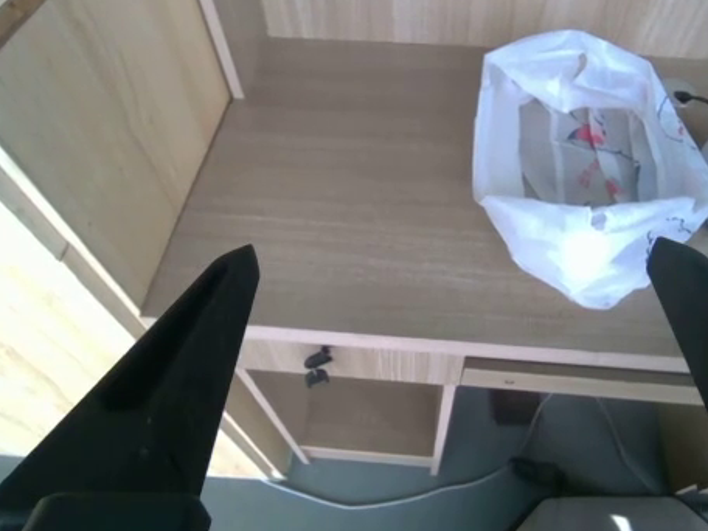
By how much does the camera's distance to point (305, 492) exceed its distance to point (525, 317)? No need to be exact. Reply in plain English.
Taking point (525, 317) as the reference, point (305, 492) is farther away by 61 centimetres.
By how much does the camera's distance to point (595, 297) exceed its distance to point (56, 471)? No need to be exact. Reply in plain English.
Taking point (56, 471) as the reference, point (595, 297) is farther away by 38 centimetres.
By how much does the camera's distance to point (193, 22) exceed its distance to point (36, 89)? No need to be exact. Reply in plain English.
Taking point (36, 89) as the reference, point (193, 22) is farther away by 21 centimetres.
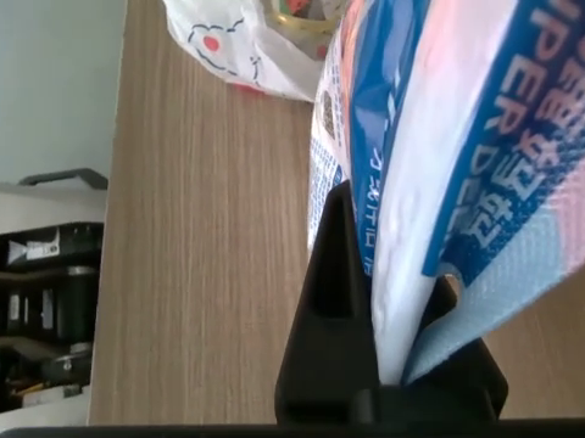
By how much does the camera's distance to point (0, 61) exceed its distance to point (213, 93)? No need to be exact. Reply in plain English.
Taking point (213, 93) as the reference, point (0, 61) is farther away by 93 centimetres.
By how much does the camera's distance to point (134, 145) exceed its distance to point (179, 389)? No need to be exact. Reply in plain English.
Taking point (179, 389) as the reference, point (134, 145) is farther away by 6 centimetres.
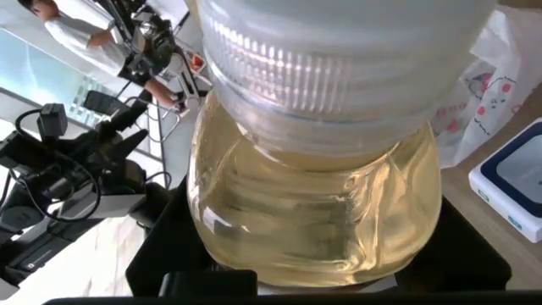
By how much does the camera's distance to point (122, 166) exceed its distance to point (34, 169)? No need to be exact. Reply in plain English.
Taking point (34, 169) as the reference, point (122, 166) is farther away by 10 centimetres.
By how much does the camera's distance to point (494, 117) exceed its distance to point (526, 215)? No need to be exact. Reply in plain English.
Taking point (526, 215) as the reference, point (494, 117) is farther away by 5 centimetres.
